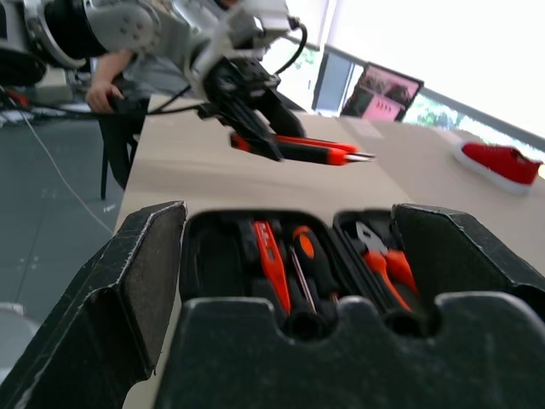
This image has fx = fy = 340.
Out of the point at (267,123) and the point at (90,270), which is closer in?

The point at (90,270)

How much farther away does the point at (278,224) sit than the point at (284,293)?

Approximately 7.2 centimeters

distance camera the point at (338,226)

Approximately 34.3 centimeters

Calculate the distance from the point at (267,123) to the point at (90,270).

Approximately 29.6 centimeters

depth check: the point at (467,161) beyond the point at (266,108)? (yes/no)

Yes

